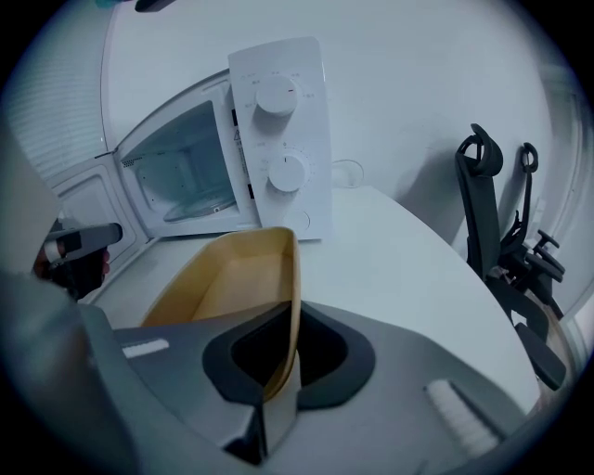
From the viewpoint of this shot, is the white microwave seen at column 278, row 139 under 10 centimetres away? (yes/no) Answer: No.
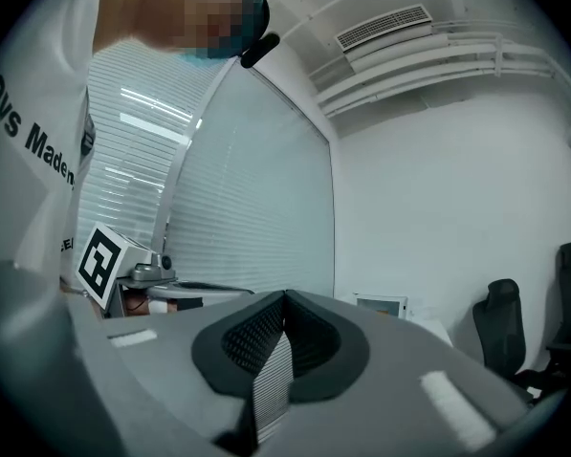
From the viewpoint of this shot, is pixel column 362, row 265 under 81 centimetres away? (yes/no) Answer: No.
